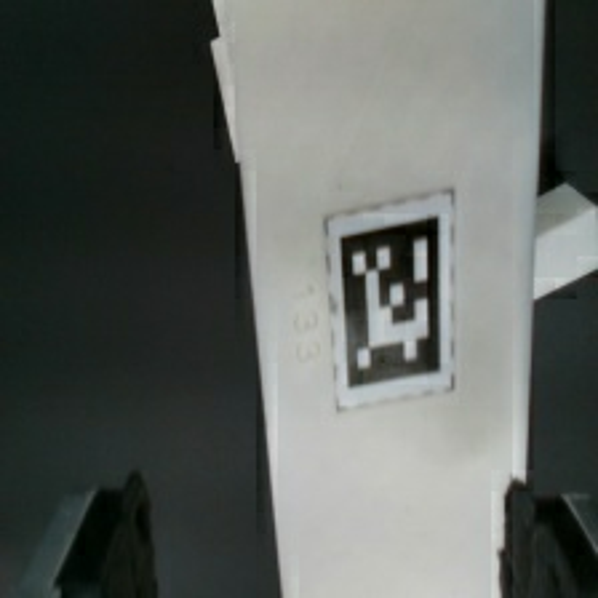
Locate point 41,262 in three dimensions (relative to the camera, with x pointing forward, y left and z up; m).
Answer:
(0.260, 0.161, 0.011)

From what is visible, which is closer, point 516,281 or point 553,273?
point 516,281

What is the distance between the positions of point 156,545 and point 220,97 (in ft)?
0.611

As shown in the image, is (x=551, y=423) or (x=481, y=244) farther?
(x=551, y=423)

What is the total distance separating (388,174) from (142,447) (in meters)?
0.251

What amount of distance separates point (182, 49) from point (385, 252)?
0.185 m

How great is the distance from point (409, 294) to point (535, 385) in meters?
0.231

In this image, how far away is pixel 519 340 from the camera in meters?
0.087

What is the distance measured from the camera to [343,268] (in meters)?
0.085

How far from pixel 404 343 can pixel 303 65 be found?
3.8 cm

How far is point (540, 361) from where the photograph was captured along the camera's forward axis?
271 mm

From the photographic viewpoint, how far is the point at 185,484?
29.3 centimetres

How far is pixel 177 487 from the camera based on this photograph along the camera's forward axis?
294 millimetres

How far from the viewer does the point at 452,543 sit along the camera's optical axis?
9.8 cm

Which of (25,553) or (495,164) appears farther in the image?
(25,553)

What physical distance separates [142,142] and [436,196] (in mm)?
206

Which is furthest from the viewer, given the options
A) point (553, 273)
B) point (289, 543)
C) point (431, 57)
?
point (553, 273)

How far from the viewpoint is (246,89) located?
7.8 cm

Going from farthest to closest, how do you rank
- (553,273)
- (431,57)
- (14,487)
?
(14,487), (553,273), (431,57)

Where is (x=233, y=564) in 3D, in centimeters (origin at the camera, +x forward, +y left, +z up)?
(30.7, 5.1, -11.1)

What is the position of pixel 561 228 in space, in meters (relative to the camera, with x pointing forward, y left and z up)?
(0.221, -0.135, 0.019)

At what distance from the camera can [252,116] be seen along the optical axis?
79 mm

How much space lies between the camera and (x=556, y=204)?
0.770ft
